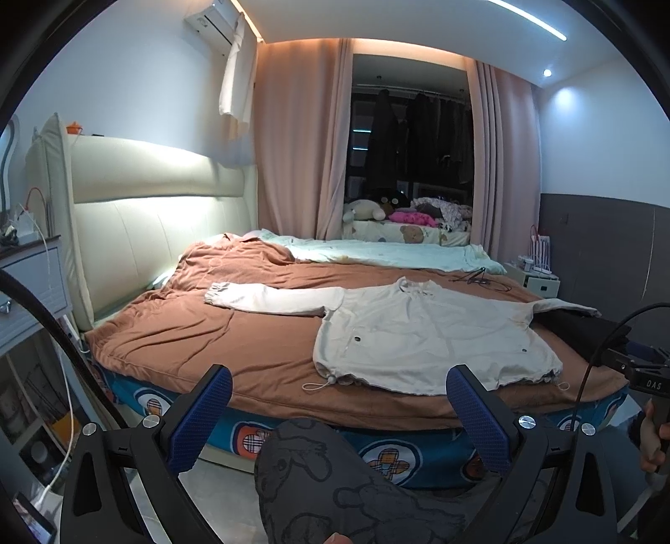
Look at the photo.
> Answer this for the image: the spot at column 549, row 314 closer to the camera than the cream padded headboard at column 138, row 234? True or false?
True
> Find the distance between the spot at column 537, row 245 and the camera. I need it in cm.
From the viewpoint of this photo, the spot at column 537, row 245 is 165.5 cm away.
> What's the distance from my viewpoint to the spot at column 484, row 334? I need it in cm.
From the lens, the spot at column 484, row 334 is about 57.4 cm away.
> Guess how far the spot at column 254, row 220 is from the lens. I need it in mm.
Along the camera's viewing axis, the spot at column 254, row 220 is 1953 mm out.
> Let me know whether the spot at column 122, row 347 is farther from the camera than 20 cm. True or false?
True
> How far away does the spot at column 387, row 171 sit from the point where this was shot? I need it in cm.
The spot at column 387, row 171 lies at roughly 222.8 cm from the camera.
